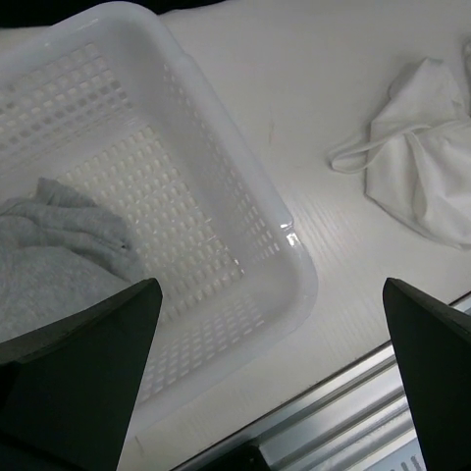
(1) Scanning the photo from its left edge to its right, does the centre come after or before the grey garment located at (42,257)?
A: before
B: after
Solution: B
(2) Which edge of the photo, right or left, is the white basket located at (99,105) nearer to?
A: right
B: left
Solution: B
